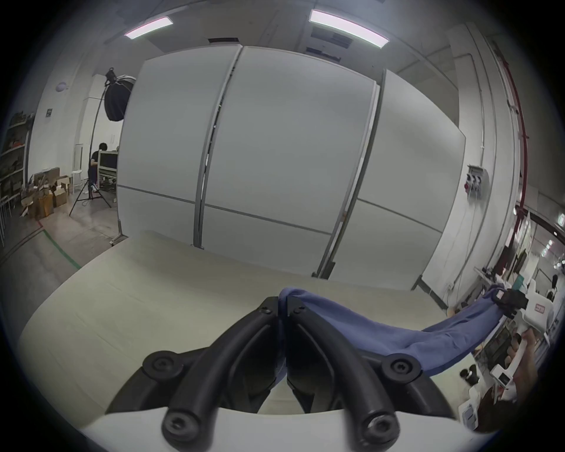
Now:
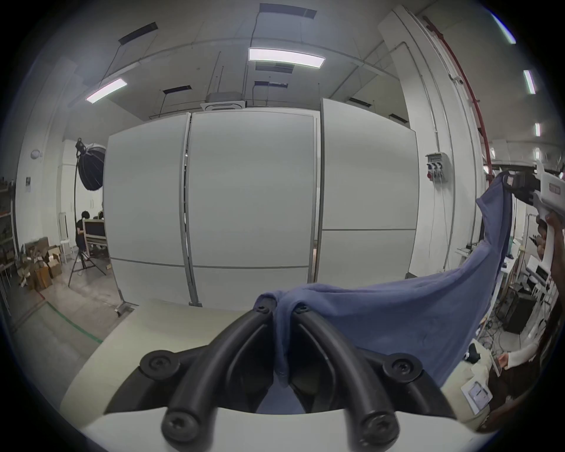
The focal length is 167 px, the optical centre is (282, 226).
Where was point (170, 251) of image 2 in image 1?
[184, 186]
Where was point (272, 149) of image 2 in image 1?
[324, 100]
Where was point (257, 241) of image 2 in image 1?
[284, 192]
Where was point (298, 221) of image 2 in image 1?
[334, 183]
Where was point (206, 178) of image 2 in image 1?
[244, 112]
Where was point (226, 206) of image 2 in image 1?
[259, 146]
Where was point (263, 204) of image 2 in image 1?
[301, 153]
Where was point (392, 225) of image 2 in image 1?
[423, 221]
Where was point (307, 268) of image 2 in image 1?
[329, 236]
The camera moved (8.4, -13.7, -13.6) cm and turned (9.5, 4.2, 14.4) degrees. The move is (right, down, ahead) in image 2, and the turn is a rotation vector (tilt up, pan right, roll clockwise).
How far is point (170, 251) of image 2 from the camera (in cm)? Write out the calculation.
Same point in image 1: (184, 186)
Lens distortion: too large to triangulate
Depth ≈ 112.9 cm
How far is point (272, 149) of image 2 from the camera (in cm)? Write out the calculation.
Same point in image 1: (324, 100)
Lens distortion: too large to triangulate
Depth ≈ 113.7 cm
